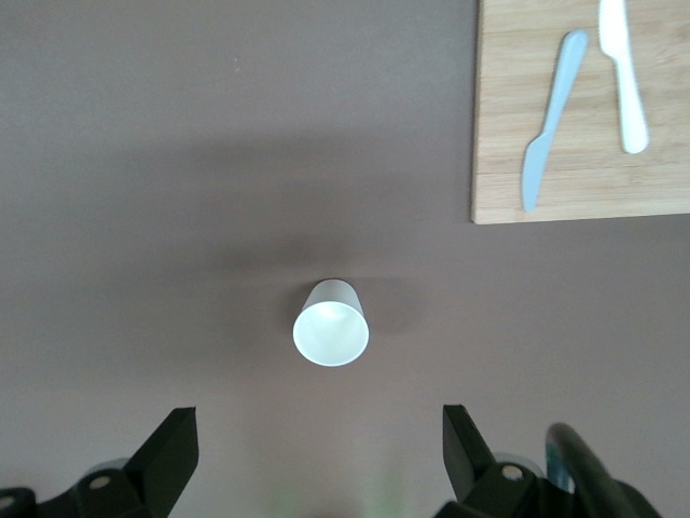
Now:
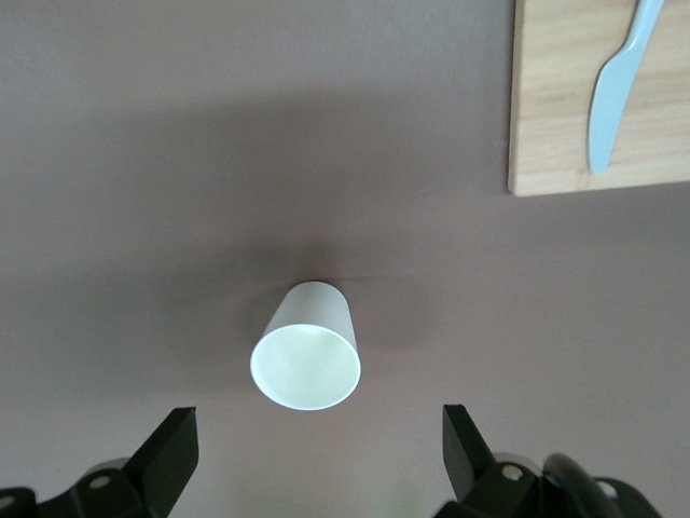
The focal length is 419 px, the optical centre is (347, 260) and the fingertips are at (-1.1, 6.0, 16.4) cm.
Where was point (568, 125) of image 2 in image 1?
[509, 179]
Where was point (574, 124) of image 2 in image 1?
[512, 179]
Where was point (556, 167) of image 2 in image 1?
[502, 206]
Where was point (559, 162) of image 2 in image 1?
[503, 202]
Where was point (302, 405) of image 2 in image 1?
[328, 362]
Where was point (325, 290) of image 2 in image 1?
[342, 285]
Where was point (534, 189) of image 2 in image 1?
[488, 220]
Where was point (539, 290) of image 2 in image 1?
[497, 292]
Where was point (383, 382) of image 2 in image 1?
[382, 361]
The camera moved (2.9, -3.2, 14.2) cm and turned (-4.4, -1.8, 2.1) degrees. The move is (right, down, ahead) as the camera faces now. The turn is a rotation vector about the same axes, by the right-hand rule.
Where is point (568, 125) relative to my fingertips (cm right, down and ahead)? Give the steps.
Same point in image 1: (509, 179)
Lens distortion: small
Without the rotation = (509, 179) rotated by (4.4, 1.8, -2.1) degrees = (524, 137)
Disparity in x = 524 - 568 = -44 px
Pixels from centre = 524 - 347 = 177 px
Depth = (focal length × move right - pixels from centre × move ahead) / disparity = (419 × 2.9 - 177 × 14.2) / (-44) = (1215.1 - 2513.4) / (-44) = -1298.3 / (-44) = 29.5 cm
Right of the camera ≈ 15.8 cm
Down from the camera ≈ -9.6 cm
Offset = (right, down, depth) - fingertips = (15.8, -9.6, 29.5) - (-1.1, 6.0, 16.4) = (16.9, -15.6, 13.1) cm
If I closed now, would that point be between the fingertips? no
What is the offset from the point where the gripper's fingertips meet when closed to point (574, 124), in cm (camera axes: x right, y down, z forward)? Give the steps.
Same point in image 1: (512, 179)
Lens distortion: small
Without the rotation = (512, 179) rotated by (4.4, 1.8, -2.1) degrees = (527, 137)
Disparity in x = 527 - 574 = -47 px
Pixels from centre = 527 - 347 = 180 px
Depth = (focal length × move right - pixels from centre × move ahead) / disparity = (419 × 2.9 - 180 × 14.2) / (-47) = (1215.1 - 2556) / (-47) = -1340.9 / (-47) = 28.5 cm
Right of the camera ≈ 15.6 cm
Down from the camera ≈ -9.4 cm
Offset = (right, down, depth) - fingertips = (15.6, -9.4, 28.5) - (-1.1, 6.0, 16.4) = (16.7, -15.4, 12.1) cm
If I closed now, would that point be between the fingertips? no
